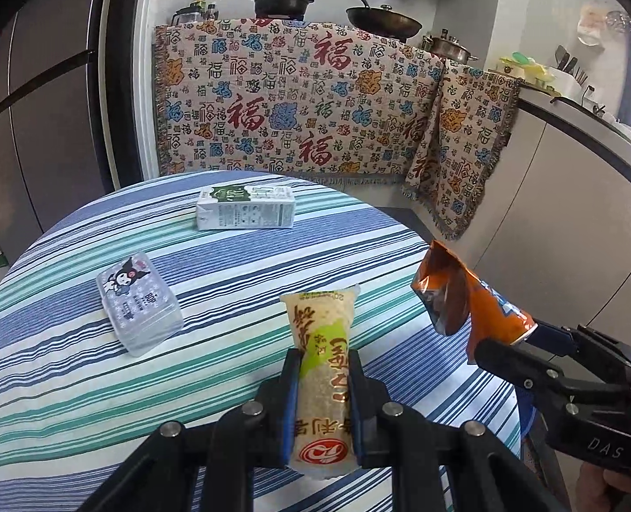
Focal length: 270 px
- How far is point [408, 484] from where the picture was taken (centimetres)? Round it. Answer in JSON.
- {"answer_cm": 4}
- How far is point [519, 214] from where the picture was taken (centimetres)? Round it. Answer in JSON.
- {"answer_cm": 61}
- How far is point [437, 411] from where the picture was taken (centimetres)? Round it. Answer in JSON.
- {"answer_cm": 18}
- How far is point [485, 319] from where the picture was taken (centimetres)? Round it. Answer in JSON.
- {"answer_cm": 12}
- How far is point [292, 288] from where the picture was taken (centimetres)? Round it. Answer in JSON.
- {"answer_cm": 26}
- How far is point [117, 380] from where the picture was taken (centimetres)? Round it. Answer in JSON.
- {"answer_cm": 16}
